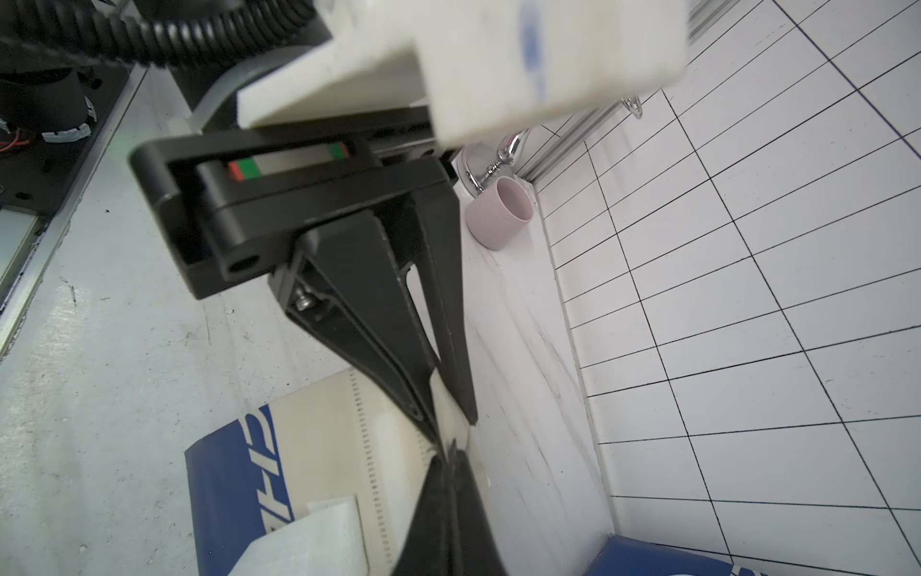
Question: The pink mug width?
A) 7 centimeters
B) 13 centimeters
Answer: B

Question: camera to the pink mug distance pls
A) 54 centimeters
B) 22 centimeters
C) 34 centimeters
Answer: A

